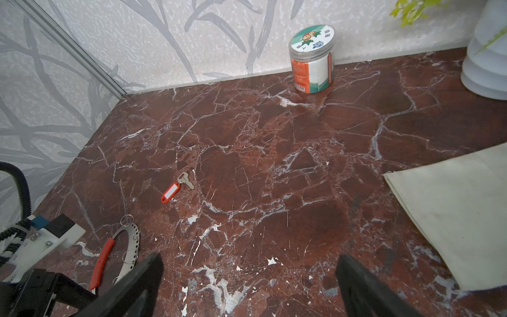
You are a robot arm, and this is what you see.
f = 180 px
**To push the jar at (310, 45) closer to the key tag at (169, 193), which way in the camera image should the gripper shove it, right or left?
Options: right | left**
left

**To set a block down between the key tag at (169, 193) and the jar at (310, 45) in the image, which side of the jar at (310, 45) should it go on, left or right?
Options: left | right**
left

